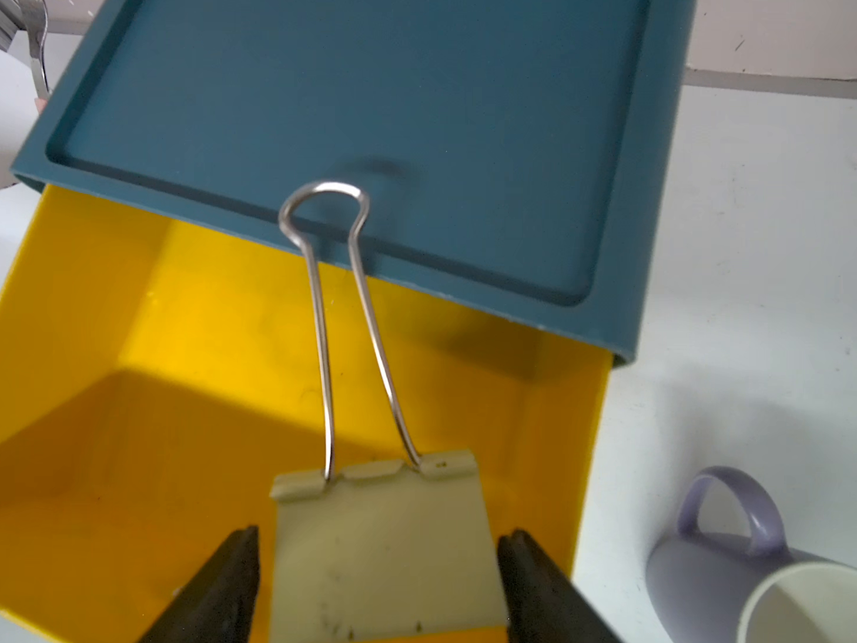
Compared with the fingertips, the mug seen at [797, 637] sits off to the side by 231 mm right.
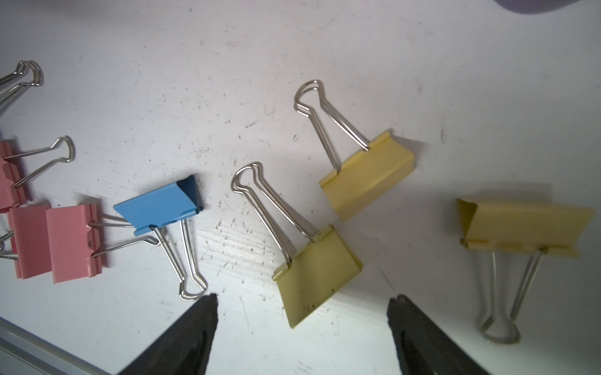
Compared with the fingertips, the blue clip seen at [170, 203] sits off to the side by 89 mm left.
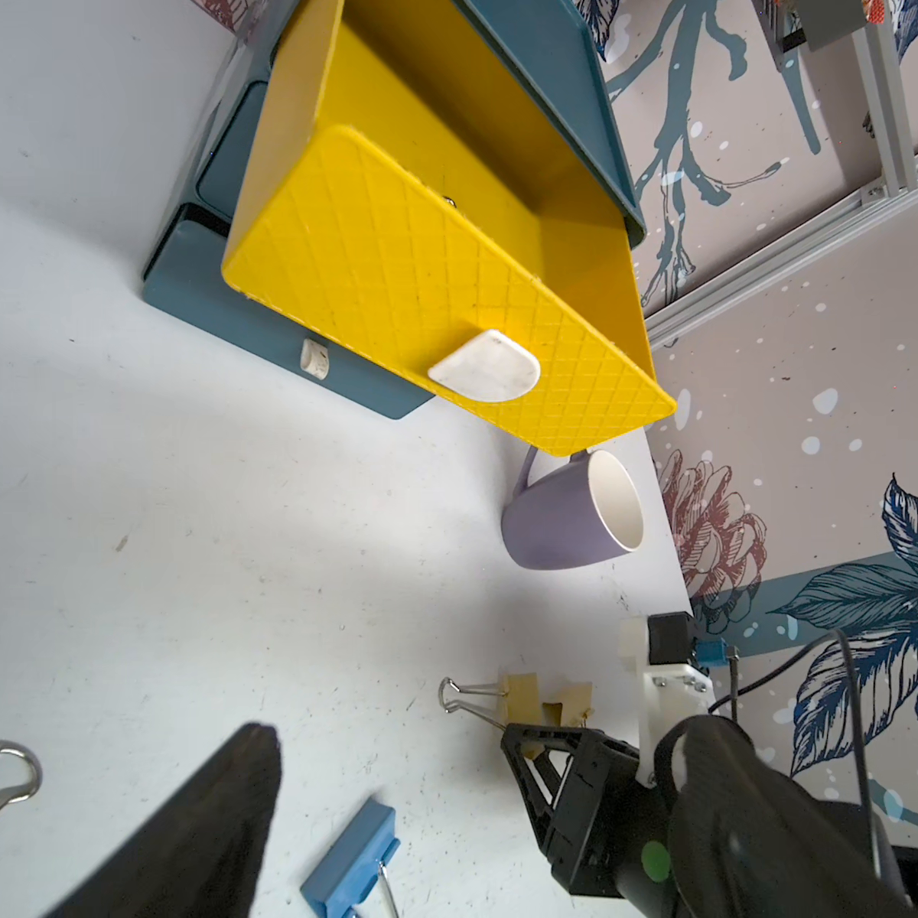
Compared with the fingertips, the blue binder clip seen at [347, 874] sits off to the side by 66 mm left.
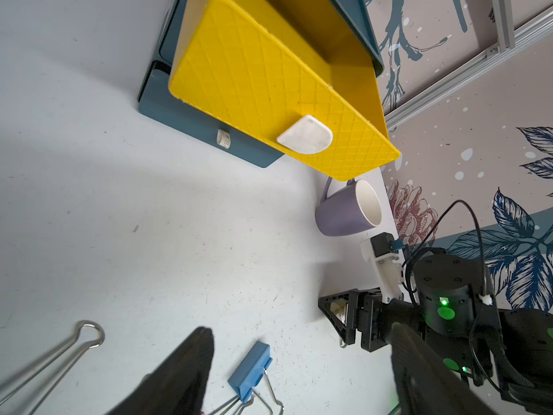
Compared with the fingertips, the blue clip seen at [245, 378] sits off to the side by 61 mm left.
